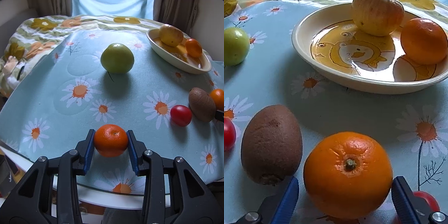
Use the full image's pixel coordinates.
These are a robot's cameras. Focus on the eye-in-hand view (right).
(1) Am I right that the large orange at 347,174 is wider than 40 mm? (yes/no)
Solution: Yes.
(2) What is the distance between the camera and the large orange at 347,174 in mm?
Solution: About 98 mm.
